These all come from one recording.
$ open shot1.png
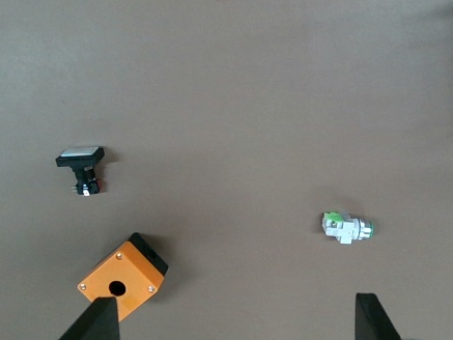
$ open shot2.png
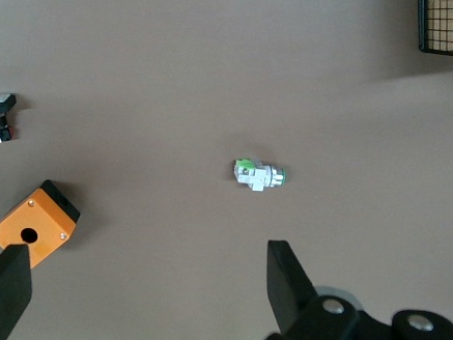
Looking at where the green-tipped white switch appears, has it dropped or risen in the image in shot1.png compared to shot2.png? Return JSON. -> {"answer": "dropped"}
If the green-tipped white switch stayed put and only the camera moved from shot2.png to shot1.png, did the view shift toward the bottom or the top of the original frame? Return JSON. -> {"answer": "the top"}
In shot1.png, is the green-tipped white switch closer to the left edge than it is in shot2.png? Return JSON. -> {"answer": "no"}
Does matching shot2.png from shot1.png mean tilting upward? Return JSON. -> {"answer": "no"}
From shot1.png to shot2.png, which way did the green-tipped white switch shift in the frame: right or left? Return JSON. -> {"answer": "left"}
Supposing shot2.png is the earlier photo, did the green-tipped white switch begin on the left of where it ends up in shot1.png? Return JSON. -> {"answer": "yes"}
